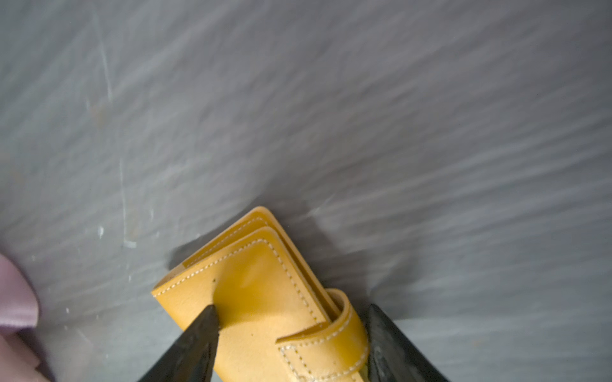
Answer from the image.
> Measure how far point x=327, y=215 and point x=473, y=215 are from each other. In millimeters, please. Digits only.
49
> Estimate how far point x=325, y=86 lies from point x=370, y=217 in the physical scene. In millimeters, please. Digits only.
47
> Depth reading at point x=325, y=86 (millimeters)? Digits only.
69
> Work out how far point x=327, y=215 is from the camera's viewpoint. In millimeters, please. Digits only.
84
> What's the depth to point x=473, y=215 (millimeters)? Digits only.
73
> Distance of point x=393, y=50 from the lens (millimeters)? Digits only.
62
> camera to point x=100, y=109 longer than camera to point x=361, y=63?
yes
